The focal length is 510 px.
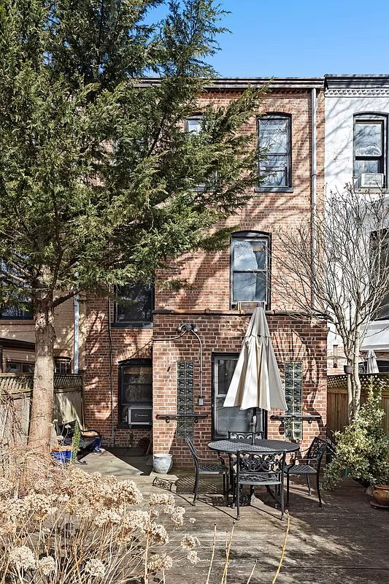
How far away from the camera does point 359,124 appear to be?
14.0m

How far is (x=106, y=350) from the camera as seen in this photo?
45.2 ft

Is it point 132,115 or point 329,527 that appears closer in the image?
point 329,527

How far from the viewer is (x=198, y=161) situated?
321 inches

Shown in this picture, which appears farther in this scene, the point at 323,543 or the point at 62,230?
the point at 62,230

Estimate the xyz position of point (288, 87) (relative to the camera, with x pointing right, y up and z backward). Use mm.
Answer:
(2418, 5257, -13156)

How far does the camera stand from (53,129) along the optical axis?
6855mm

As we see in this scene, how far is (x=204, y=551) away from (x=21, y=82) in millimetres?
6173

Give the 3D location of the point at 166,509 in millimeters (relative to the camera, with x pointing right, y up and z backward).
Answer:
(-206, -1620, -3811)

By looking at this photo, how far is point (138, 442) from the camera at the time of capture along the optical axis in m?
13.5

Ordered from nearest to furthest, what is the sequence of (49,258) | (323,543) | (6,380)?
(323,543), (49,258), (6,380)

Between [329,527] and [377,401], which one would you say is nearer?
[329,527]

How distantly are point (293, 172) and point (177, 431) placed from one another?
7169 millimetres

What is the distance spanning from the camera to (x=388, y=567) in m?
5.41

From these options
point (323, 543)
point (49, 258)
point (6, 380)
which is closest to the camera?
point (323, 543)

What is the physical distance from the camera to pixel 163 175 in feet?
27.8

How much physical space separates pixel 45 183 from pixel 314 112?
877cm

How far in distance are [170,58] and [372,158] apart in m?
7.68

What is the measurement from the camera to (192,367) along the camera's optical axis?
411 inches

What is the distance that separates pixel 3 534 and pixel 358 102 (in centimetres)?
1356

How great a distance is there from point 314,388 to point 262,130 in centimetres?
693

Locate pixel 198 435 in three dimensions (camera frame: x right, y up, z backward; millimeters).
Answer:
(88, -2873, -10266)

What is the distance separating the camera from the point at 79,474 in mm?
4367
